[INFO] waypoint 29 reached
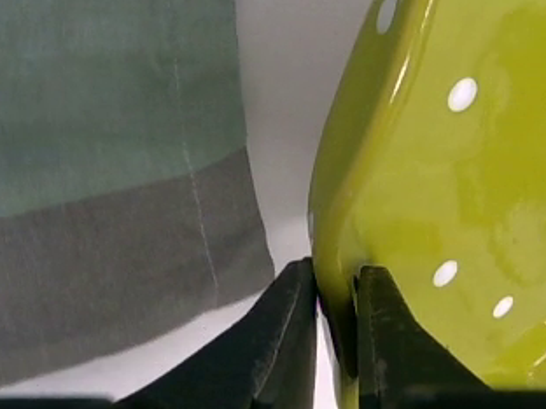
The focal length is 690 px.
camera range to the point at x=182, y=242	23 centimetres.
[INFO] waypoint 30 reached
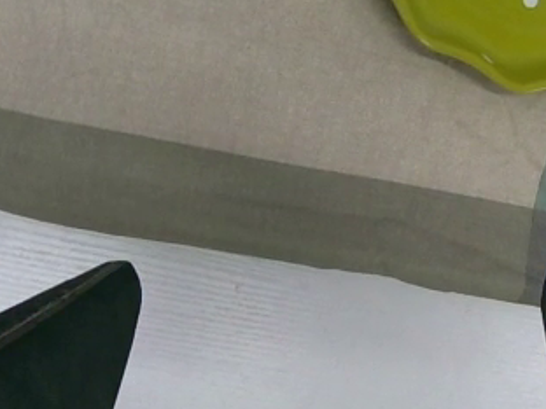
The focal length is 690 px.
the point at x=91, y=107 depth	29 centimetres.
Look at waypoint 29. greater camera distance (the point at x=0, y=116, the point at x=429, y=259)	The point at x=0, y=116.
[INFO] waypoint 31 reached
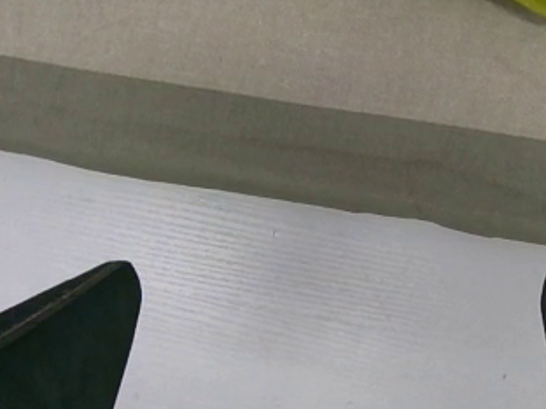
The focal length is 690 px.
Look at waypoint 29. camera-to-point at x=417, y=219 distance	15 centimetres.
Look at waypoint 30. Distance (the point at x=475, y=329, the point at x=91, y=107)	21 centimetres.
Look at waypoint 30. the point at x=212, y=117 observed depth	30 centimetres.
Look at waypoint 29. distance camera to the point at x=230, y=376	9 centimetres.
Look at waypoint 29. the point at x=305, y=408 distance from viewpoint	12 centimetres.
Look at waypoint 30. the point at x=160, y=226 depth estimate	30 centimetres.
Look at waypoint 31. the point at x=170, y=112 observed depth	30 centimetres.
